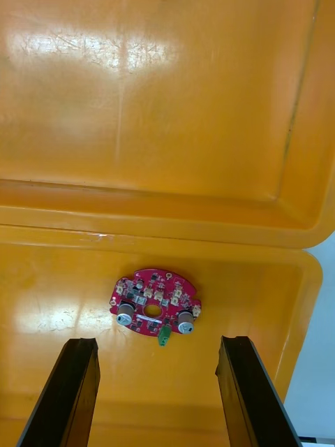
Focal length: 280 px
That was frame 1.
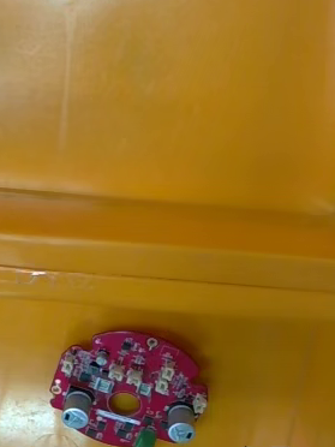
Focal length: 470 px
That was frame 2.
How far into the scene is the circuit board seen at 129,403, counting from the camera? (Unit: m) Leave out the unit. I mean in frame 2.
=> 0.287
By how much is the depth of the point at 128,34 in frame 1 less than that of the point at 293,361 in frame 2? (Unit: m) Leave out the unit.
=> 0.069
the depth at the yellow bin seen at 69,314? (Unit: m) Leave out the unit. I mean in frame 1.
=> 0.299
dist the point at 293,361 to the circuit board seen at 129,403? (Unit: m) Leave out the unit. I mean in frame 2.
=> 0.104
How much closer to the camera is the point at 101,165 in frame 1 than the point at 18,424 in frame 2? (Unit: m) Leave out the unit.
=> 0.041
